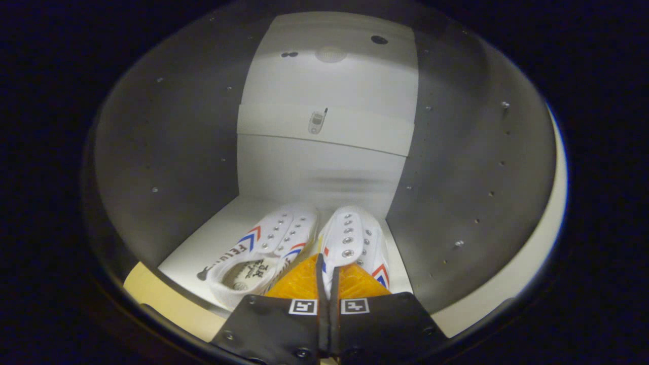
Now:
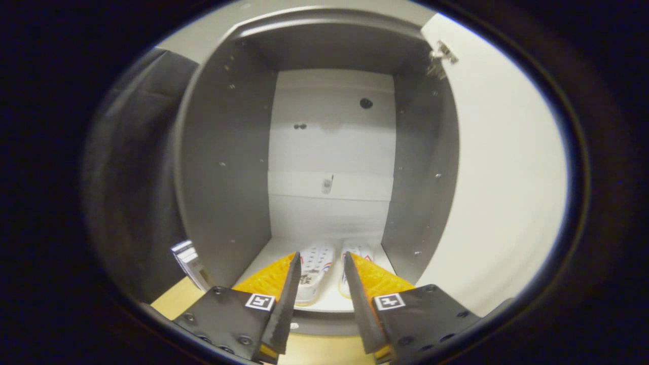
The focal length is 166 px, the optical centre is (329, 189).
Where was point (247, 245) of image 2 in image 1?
[193, 201]
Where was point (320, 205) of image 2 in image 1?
[305, 151]
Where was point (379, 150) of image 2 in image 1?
[394, 86]
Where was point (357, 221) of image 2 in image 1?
[355, 181]
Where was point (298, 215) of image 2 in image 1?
[274, 165]
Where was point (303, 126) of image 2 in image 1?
[293, 54]
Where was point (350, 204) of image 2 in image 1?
[348, 153]
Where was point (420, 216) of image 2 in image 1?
[467, 170]
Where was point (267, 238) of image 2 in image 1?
[231, 196]
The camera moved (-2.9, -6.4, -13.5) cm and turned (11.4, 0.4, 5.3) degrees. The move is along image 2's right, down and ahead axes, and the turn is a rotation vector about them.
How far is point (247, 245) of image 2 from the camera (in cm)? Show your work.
Match in image 1: (193, 201)
Lens distortion: too large to triangulate
Estimated depth ≈ 32.1 cm
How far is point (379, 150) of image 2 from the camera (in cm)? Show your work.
Match in image 1: (394, 86)
Lens distortion: too large to triangulate
Estimated depth ≈ 41.2 cm
